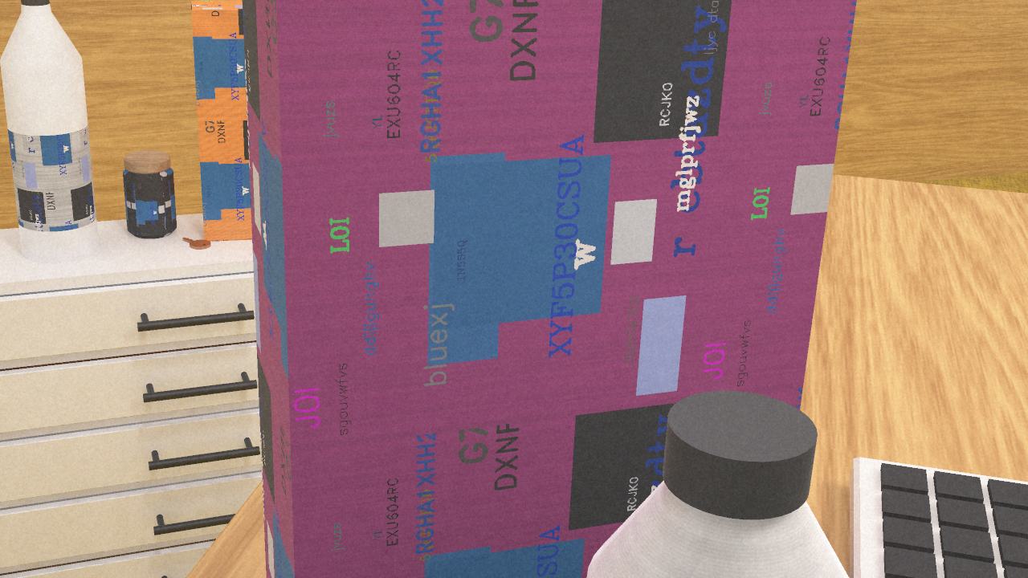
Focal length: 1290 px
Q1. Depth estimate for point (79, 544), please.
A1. 159.2 cm

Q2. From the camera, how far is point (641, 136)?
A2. 32.6 cm

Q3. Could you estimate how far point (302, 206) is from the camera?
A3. 30.4 cm

